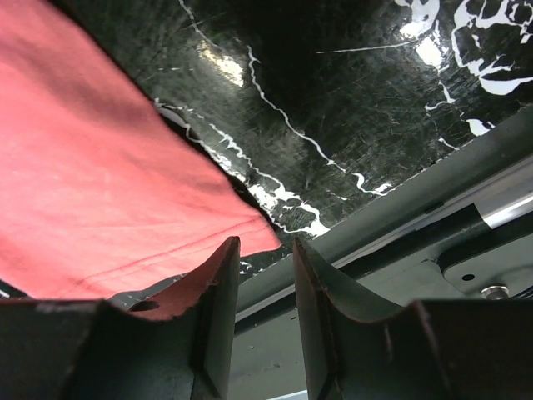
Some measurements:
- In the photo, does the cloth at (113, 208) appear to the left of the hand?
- yes
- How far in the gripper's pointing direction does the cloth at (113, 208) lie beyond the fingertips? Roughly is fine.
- About 3 cm.
